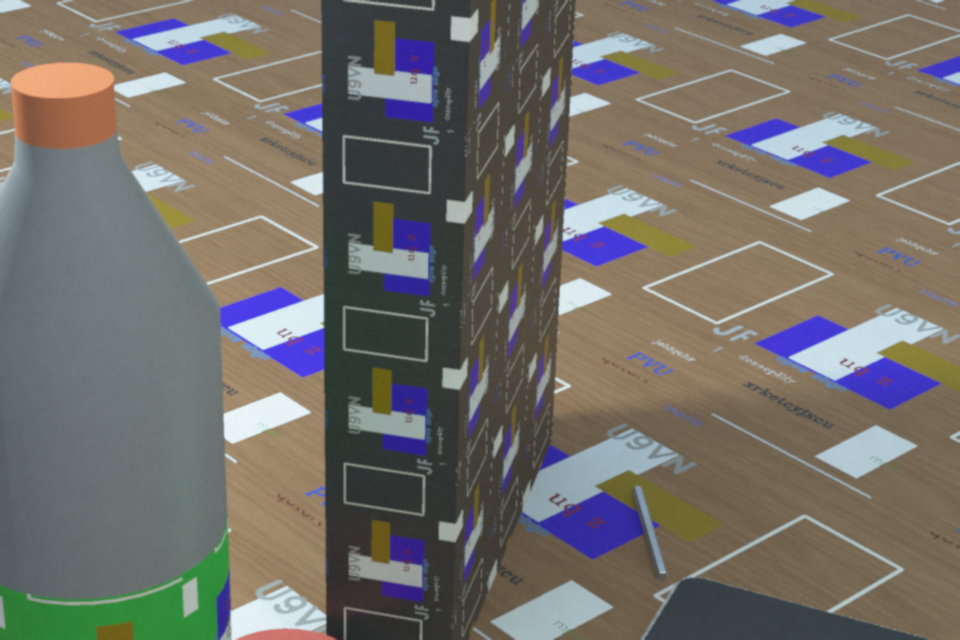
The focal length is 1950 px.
Prompt: What is the depth value of pixel (282, 527)?
a: 63 in b: 191 in c: 110 in d: 37 in
Response: d

Prompt: Identify whichever of pixel (523, 339) and pixel (346, 330) lies farther from the camera.
a: pixel (523, 339) b: pixel (346, 330)
Response: a

Prompt: So which is further, pixel (49, 100) or pixel (318, 304)?
a: pixel (49, 100) b: pixel (318, 304)
Response: b

Prompt: distance camera pixel (736, 95)
a: 29 in b: 58 in
Response: b

